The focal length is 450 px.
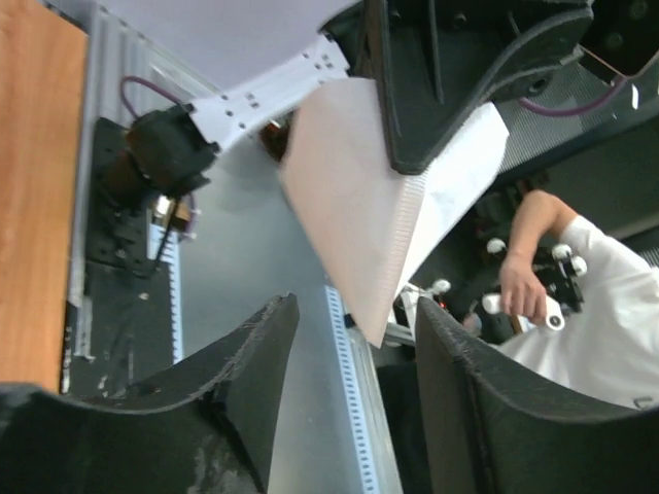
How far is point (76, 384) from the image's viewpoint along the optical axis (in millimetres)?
422

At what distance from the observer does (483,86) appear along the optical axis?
182 mm

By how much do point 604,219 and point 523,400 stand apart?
14.492 ft

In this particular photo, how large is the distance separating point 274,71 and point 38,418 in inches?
20.17

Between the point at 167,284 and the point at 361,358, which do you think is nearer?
the point at 167,284

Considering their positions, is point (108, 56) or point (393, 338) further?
point (393, 338)

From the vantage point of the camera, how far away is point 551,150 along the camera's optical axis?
409.4cm

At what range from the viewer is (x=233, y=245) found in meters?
0.69

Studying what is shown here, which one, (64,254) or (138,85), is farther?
(138,85)

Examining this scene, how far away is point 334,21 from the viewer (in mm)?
534

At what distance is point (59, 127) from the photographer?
20.63 inches

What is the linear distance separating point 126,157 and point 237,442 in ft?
1.59

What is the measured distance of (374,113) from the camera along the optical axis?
0.577 feet

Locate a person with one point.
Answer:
[631,329]

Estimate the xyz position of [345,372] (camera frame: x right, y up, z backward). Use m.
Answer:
(0.030, -0.225, -0.800)

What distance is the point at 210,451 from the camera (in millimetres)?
67

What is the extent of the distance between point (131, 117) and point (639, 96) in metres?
4.49

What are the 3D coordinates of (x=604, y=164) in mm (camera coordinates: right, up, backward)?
(2489, 750, -3867)
